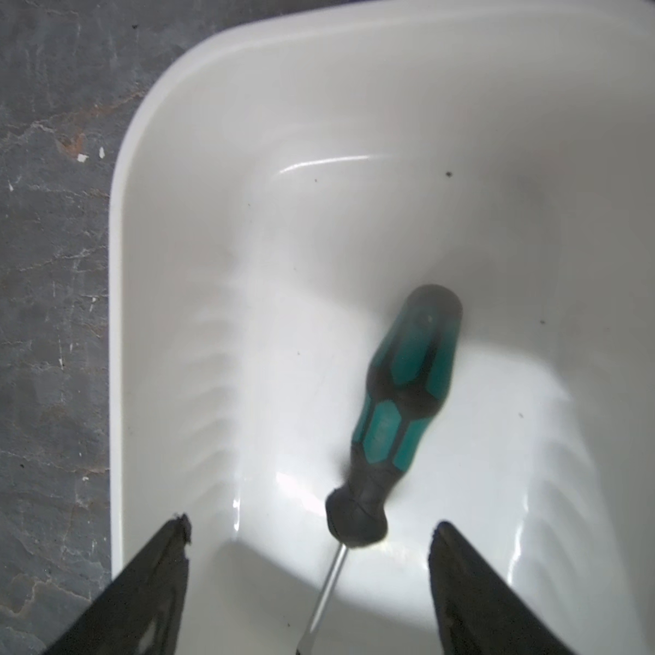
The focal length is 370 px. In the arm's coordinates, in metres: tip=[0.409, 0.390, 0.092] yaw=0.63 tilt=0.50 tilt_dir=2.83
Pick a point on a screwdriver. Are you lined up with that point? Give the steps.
Screwdriver: at (398, 408)
Going straight down, the gripper lands at: (360, 461)
Gap right in the image ≈ 0.015 m
Gap up in the image ≈ 0.022 m
Image right, in the arm's axes = (cos(yaw), sin(yaw)) = (cos(0.63), sin(0.63)) = (0.808, 0.589)
Image up, in the arm's axes = (-sin(yaw), cos(yaw)) = (-0.589, 0.808)
Move = gap right × image right + gap up × image up = 0.015 × (0.808, 0.589) + 0.022 × (-0.589, 0.808) = (-0.001, 0.027) m
Target = tip + move = (0.409, 0.390) + (-0.001, 0.027) = (0.408, 0.417) m
Length of the move = √((-0.001)² + 0.027²) = 0.027 m
Lined up (within 0.02 m)? 0.027 ≥ 0.02, so no
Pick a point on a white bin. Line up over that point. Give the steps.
White bin: at (177, 255)
Going straight down, the gripper lands at: (360, 461)
Gap right in the image ≈ -0.063 m
Gap up in the image ≈ 0.071 m
Image right, in the arm's axes = (cos(yaw), sin(yaw)) = (cos(0.63), sin(0.63)) = (0.808, 0.589)
Image up, in the arm's axes = (-sin(yaw), cos(yaw)) = (-0.589, 0.808)
Move = gap right × image right + gap up × image up = -0.063 × (0.808, 0.589) + 0.071 × (-0.589, 0.808) = (-0.093, 0.020) m
Target = tip + move = (0.409, 0.390) + (-0.093, 0.020) = (0.316, 0.410) m
Length of the move = √((-0.093)² + 0.020²) = 0.095 m
Already lined up (within 0.02 m)? 0.095 ≥ 0.02, so no
